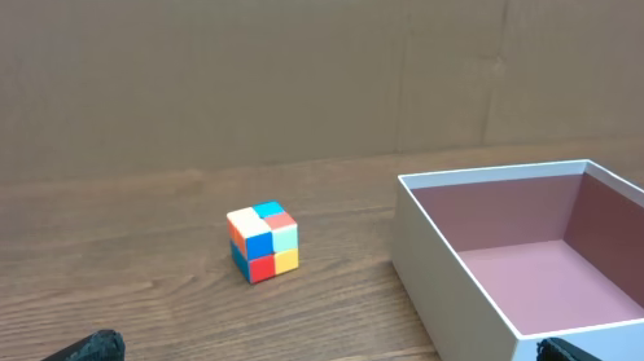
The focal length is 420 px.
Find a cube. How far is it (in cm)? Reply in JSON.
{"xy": [262, 225], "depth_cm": 37.0}
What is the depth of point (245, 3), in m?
0.508
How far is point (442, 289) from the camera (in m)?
0.289
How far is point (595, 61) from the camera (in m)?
0.638
